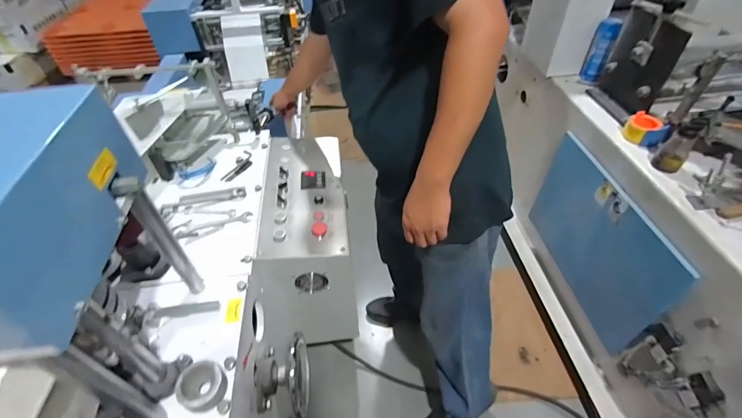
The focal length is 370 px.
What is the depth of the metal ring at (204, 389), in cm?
65.5
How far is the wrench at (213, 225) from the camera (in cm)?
96.6
